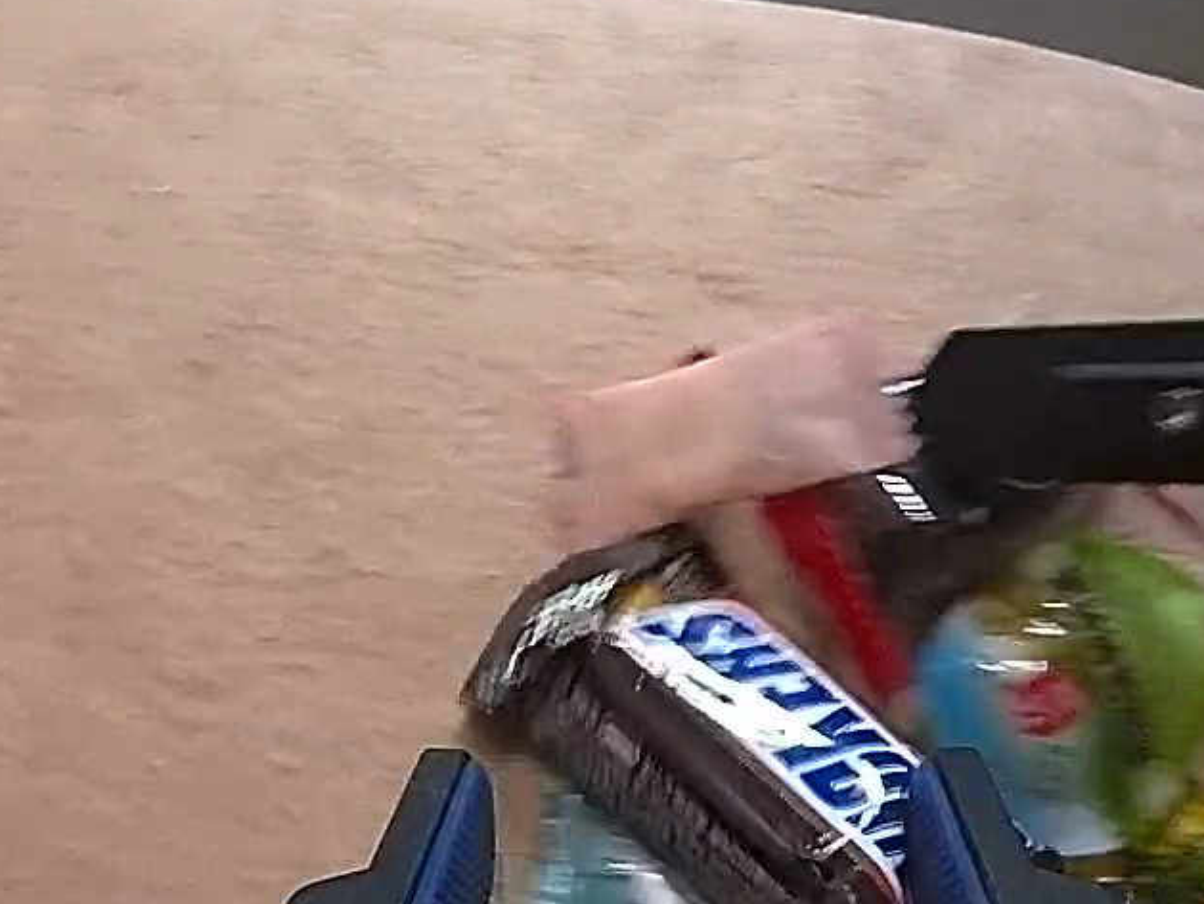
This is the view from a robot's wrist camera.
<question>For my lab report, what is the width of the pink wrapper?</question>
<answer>My estimate is 2.1 cm.</answer>
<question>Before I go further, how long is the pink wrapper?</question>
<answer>My estimate is 5.0 cm.</answer>
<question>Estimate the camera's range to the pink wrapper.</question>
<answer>The pink wrapper sits about 15.2 cm away.</answer>
